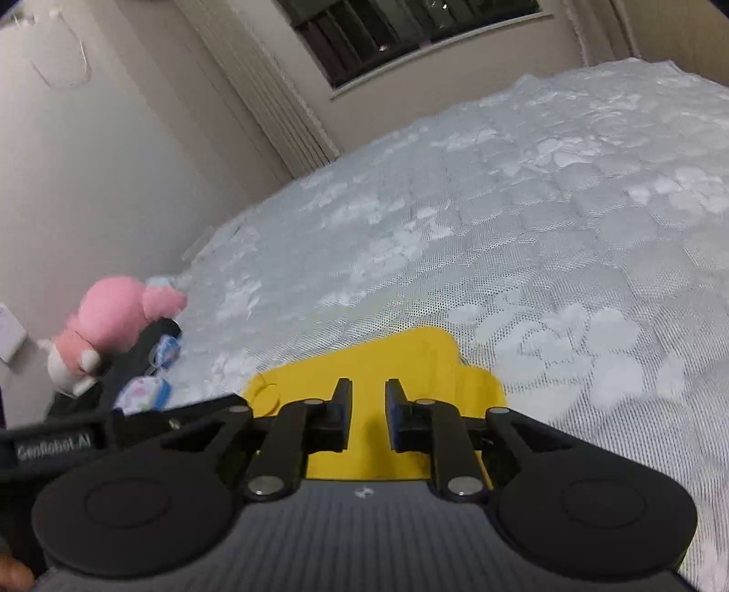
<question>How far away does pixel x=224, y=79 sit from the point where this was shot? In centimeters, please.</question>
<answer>161.8 centimeters</answer>
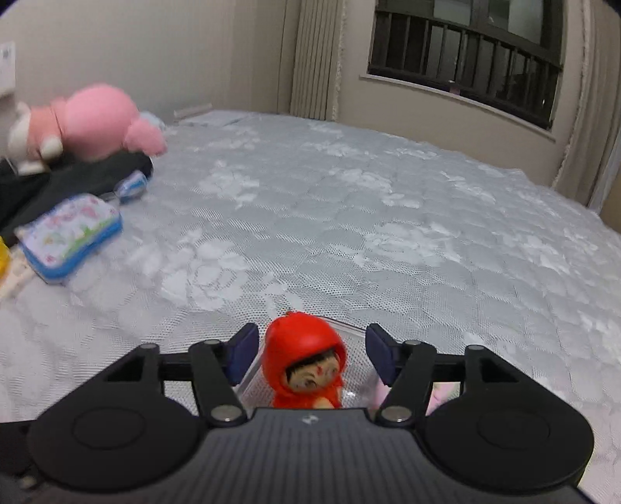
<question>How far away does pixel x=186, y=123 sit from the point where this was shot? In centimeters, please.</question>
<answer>96.5 centimeters</answer>
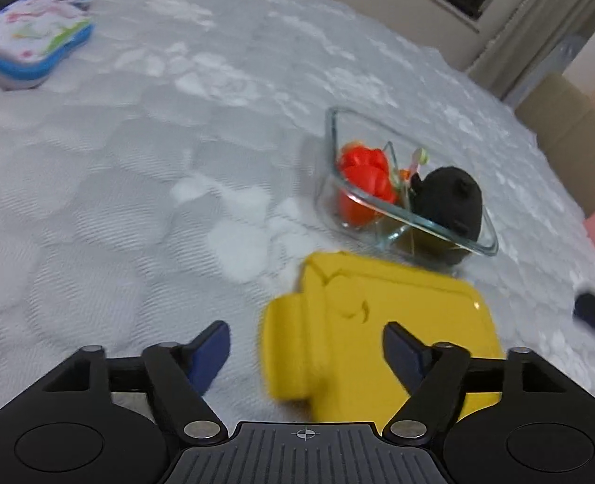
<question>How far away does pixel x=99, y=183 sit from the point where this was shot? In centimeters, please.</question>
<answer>21.8 centimeters</answer>
